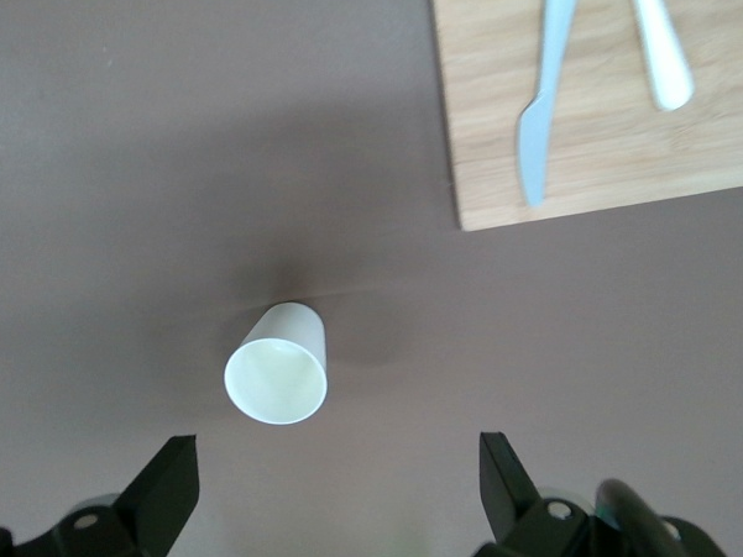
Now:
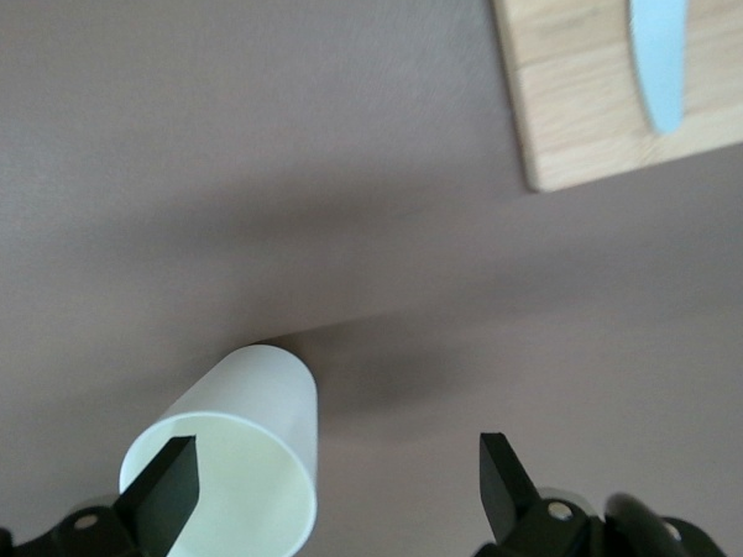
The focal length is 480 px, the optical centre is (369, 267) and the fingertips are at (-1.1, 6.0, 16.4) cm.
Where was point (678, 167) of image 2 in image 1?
[540, 224]
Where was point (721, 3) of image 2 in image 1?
[568, 142]
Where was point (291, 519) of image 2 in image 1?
[312, 393]
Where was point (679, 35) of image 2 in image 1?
[543, 156]
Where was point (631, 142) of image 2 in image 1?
[515, 209]
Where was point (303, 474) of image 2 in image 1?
[319, 369]
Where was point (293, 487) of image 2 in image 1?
[312, 378]
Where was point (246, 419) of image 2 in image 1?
[291, 342]
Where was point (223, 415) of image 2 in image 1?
[274, 339]
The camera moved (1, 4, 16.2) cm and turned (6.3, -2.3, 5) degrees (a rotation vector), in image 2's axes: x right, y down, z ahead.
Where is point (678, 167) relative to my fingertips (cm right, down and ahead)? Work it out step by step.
Same point in image 1: (540, 224)
Lens distortion: small
Corrected for the turn = (540, 224) rotated by (-6.3, 2.3, -5) degrees = (559, 261)
Disparity in x = 559 - 678 = -119 px
Pixels from centre = 559 - 369 = 190 px
Depth = (focal length * move right - pixels from centre * move ahead) / disparity = (480 * 1 - 190 * 16.2) / (-119) = (480 - 3078) / (-119) = -2598 / (-119) = 21.8 cm
Right of the camera ~ 14.2 cm
Down from the camera ~ -4.6 cm
Offset = (right, down, depth) - fingertips = (14.2, -4.6, 21.8) - (-1.1, 6.0, 16.4) = (15.3, -10.6, 5.4) cm
If I closed now, would that point be between the fingertips? no
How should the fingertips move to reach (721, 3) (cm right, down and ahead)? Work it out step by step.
Same point in image 1: (568, 142)
Lens distortion: small
Corrected for the turn = (568, 142) rotated by (-6.3, 2.3, -5) degrees = (576, 178)
Disparity in y = 178 - 3 = 175 px
Pixels from centre = 178 - 267 = -89 px
Depth = (focal length * move down - pixels from centre * move ahead) / disparity = (480 * 4 - (-89) * 16.2) / 175 = (1920 - (-1441.8)) / 175 = 3361.8 / 175 = 19.2 cm
Right of the camera ~ 14.2 cm
Down from the camera ~ -10.7 cm
Offset = (right, down, depth) - fingertips = (14.2, -10.7, 19.2) - (-1.1, 6.0, 16.4) = (15.3, -16.7, 2.8) cm
If I closed now, would that point be between the fingertips? no
